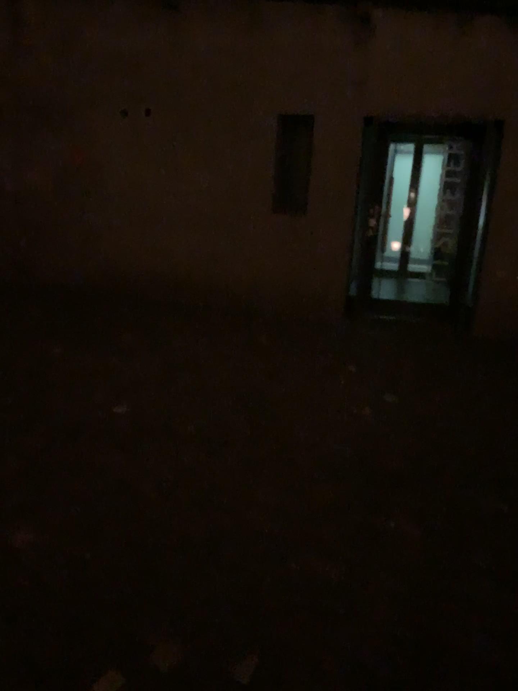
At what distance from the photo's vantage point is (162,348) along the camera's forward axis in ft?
14.7

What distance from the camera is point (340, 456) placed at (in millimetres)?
3002

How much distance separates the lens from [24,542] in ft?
7.32

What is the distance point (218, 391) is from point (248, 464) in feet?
3.09

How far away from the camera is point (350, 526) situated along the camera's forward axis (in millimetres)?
2418

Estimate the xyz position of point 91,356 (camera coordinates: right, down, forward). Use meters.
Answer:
(-1.21, 0.13, 4.23)

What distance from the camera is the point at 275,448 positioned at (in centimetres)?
306

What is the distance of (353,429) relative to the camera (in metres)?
3.32

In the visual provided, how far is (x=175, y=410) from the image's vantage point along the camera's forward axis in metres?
3.45

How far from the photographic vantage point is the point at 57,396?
3.54 m

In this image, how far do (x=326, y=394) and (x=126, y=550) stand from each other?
75.0 inches

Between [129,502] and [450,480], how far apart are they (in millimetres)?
1517

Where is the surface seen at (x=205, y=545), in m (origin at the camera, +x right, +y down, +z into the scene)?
(-0.21, 0.81, 2.26)

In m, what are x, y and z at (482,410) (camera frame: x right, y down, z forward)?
(1.42, 0.46, 3.65)

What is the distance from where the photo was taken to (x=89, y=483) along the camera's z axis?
2650 millimetres
